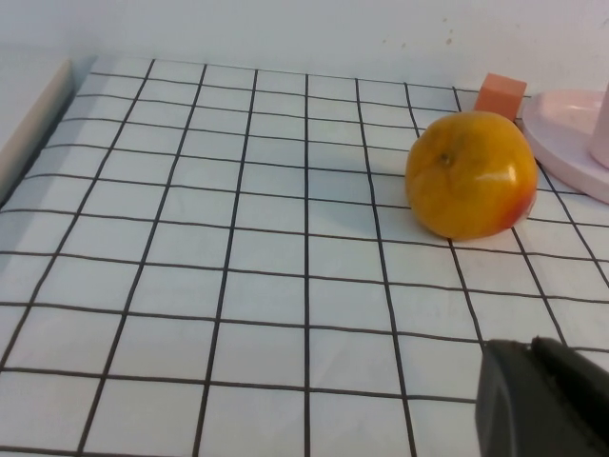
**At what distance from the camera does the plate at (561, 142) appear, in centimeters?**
Roughly 53.7 cm from the viewpoint.

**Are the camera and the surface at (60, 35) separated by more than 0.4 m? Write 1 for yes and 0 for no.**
1

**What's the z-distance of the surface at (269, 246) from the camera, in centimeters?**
38.1 cm.

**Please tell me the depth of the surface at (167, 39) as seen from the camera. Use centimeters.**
57.2 cm or so.

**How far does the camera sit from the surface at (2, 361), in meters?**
Approximately 0.291 m.

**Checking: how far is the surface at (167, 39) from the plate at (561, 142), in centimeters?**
Approximately 38.7 cm.

